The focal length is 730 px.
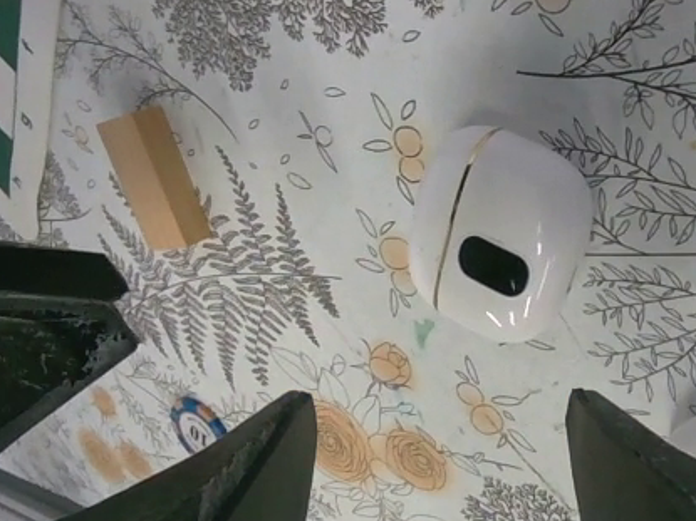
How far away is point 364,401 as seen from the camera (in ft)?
0.866

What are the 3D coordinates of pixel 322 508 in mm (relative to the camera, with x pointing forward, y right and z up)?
(313, -11, -108)

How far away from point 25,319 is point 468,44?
11.8 centimetres

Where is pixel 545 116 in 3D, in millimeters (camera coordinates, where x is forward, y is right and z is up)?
(175, 49, 35)

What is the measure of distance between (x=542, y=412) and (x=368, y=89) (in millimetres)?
108

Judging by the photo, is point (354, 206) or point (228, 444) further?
point (354, 206)

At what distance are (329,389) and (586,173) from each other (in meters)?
0.139

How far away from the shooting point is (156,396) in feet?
1.198

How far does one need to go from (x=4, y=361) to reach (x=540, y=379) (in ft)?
0.449

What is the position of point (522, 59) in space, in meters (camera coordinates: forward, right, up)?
(0.174, 0.042, 0.048)

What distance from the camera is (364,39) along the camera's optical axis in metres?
0.202

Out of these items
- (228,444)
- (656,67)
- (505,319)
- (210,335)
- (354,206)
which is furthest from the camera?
(210,335)

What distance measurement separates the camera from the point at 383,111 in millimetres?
207

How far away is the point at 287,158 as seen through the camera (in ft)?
0.786

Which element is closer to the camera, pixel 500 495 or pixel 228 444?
pixel 228 444

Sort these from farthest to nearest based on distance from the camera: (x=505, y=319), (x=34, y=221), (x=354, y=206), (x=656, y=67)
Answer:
(x=34, y=221), (x=354, y=206), (x=505, y=319), (x=656, y=67)

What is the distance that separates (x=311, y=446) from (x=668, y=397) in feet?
0.325

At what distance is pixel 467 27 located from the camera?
0.181m

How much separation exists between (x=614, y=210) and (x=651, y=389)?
5.1 centimetres

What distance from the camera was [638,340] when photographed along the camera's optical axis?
182mm

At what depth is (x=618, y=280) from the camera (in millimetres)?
179

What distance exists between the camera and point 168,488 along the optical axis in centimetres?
9.5

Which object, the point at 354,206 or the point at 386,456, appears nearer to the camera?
the point at 354,206
